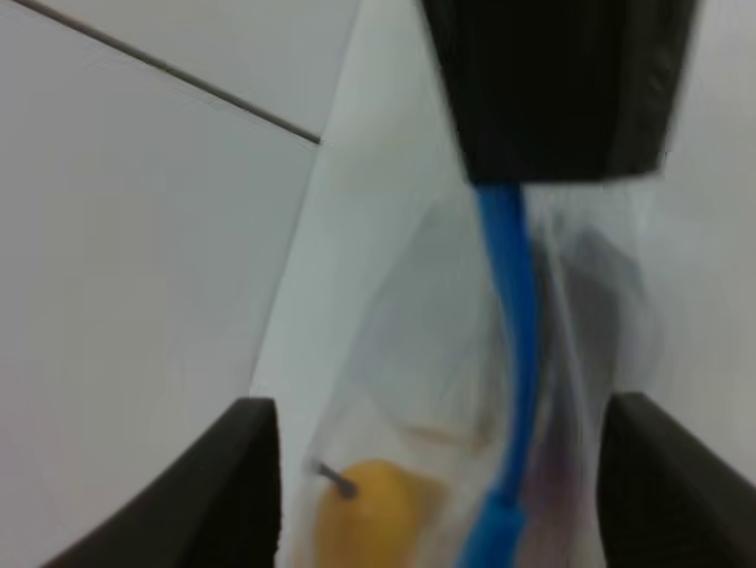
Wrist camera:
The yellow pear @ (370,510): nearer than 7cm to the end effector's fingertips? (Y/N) N
